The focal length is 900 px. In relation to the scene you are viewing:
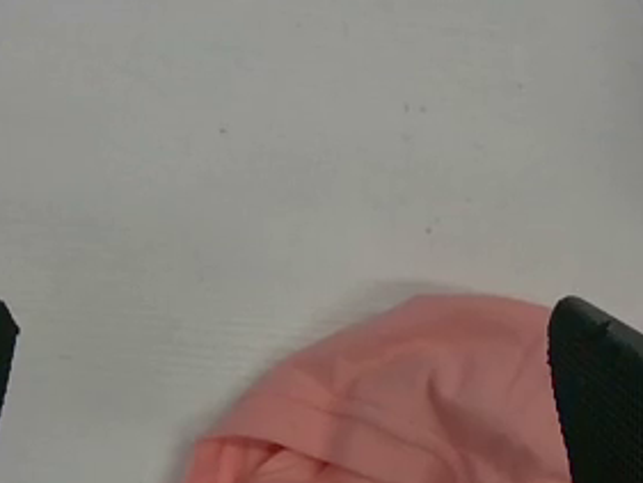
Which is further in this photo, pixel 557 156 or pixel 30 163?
pixel 557 156

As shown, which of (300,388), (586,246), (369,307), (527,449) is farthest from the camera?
(586,246)

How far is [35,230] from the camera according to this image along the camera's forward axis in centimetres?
36.5

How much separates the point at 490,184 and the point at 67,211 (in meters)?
0.19

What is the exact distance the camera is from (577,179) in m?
0.43

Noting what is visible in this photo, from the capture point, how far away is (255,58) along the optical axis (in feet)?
1.33

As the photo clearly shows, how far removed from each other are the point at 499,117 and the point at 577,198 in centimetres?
5.3

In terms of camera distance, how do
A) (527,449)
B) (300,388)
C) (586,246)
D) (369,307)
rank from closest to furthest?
(527,449) → (300,388) → (369,307) → (586,246)

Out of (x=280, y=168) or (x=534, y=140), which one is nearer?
(x=280, y=168)

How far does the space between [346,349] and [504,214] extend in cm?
10.8

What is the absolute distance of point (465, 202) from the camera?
41.0cm

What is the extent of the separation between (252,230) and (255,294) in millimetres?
28

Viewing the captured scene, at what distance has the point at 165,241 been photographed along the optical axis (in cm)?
37.6

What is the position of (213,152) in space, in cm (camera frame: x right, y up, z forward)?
(-4.7, 3.9, 39.0)

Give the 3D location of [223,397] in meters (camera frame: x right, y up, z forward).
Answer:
(-0.040, -0.063, 0.365)

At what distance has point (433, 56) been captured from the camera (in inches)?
16.76

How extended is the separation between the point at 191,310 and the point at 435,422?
0.11 metres

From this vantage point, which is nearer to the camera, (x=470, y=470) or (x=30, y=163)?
(x=470, y=470)

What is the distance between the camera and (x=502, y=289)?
403mm

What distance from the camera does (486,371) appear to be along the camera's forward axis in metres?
0.34

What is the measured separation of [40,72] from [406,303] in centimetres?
18.5

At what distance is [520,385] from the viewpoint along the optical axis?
0.34 m

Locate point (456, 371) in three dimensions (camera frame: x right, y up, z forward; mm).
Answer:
(52, -50, 343)
